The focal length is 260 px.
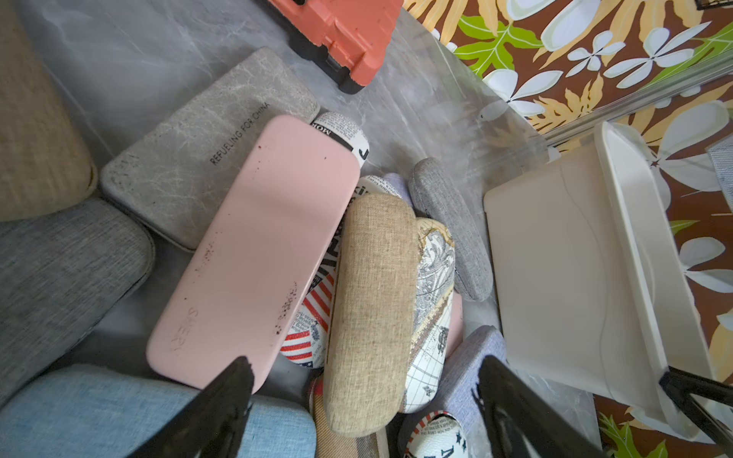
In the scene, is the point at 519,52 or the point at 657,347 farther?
the point at 519,52

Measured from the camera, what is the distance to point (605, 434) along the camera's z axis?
578 mm

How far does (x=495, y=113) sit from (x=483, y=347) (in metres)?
0.488

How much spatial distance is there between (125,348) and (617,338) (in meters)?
0.416

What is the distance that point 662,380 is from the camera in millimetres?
227

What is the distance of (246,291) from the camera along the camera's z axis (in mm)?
154

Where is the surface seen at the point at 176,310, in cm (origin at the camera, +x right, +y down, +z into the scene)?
(-10.5, 4.4, 14.4)

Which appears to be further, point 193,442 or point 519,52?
point 519,52

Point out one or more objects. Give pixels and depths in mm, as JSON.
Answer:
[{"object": "tan woven case", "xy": [372, 309], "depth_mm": 173}, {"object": "pink case", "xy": [257, 245], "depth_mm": 156}]

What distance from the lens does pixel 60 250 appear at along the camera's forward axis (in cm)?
12.3

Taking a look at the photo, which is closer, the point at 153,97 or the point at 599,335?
the point at 153,97

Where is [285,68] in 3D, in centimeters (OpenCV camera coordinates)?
(-6.9, -12.8, 22.3)

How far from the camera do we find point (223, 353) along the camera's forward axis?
0.150 m

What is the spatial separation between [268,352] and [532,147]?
75.3 centimetres

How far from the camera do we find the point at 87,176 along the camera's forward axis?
12.8 cm

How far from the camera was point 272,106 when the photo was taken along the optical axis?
0.209m

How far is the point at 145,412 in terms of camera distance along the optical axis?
0.128 m

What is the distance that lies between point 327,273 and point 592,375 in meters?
0.304
